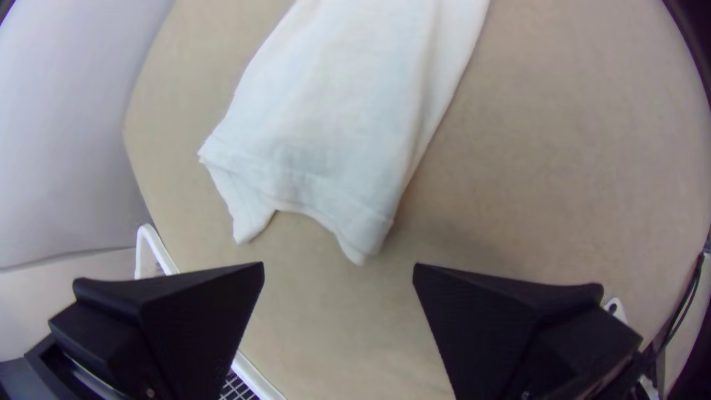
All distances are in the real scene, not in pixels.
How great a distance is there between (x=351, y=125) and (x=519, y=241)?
0.13m

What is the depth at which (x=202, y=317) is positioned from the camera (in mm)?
61

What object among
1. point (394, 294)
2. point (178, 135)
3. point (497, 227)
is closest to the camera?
point (497, 227)

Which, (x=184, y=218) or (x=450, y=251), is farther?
(x=184, y=218)

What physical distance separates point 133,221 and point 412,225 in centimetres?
74.9

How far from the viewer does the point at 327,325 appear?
0.18 metres

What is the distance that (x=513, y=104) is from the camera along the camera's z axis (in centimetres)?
11.3

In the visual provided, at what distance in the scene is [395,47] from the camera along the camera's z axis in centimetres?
14.0

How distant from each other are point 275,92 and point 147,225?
30.0 cm

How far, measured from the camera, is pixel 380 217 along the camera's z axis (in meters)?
0.15

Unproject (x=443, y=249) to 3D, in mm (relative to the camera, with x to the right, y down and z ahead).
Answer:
(63, 26, 141)

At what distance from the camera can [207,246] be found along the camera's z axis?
240 millimetres

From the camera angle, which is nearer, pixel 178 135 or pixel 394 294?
pixel 394 294

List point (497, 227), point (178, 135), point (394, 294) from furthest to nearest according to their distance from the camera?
point (178, 135) → point (394, 294) → point (497, 227)

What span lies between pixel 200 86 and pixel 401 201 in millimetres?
243

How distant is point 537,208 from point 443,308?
0.295ft

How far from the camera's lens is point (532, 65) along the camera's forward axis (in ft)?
0.34

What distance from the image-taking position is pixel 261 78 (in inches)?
7.05

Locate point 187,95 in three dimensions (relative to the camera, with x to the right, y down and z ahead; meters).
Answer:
(-0.175, -0.128, 0.242)

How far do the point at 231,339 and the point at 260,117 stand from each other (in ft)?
0.51

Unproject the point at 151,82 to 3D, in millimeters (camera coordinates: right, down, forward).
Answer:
(-303, -199, 298)

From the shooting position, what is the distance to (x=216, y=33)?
0.22m

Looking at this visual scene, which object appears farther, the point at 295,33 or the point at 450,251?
the point at 295,33
